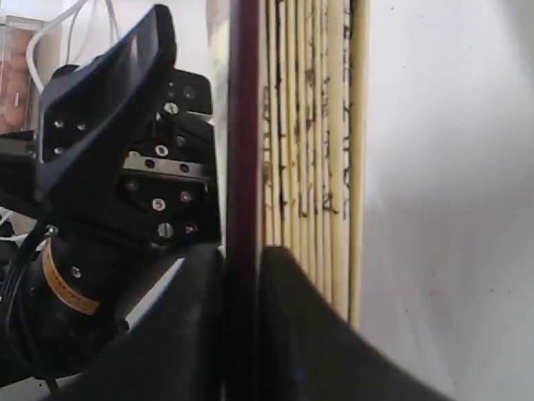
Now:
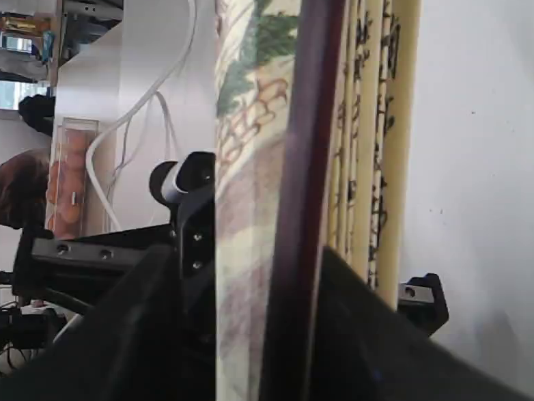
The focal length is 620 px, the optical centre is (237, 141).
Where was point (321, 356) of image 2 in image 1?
on the gripper
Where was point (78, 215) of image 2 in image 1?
[22, 117]
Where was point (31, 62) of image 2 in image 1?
out of view
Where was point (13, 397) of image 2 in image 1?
on the gripper
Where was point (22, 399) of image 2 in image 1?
on the gripper
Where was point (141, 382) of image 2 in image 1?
on the gripper
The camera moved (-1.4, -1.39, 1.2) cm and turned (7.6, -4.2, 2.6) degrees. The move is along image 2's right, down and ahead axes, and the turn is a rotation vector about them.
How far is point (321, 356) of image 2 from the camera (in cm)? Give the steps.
Match in image 1: it moves with the camera, so can't triangulate
Depth by eye ≈ 9.2 cm
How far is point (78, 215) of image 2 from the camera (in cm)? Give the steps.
Match in image 1: (22, 117)
Lens distortion: small
Without the rotation = (22, 117) rotated by (-7.6, 4.2, -2.6) degrees = (72, 208)
Parallax in y = 208 - 215 = -7 px, too small to triangulate
Depth by eye ≈ 137.3 cm
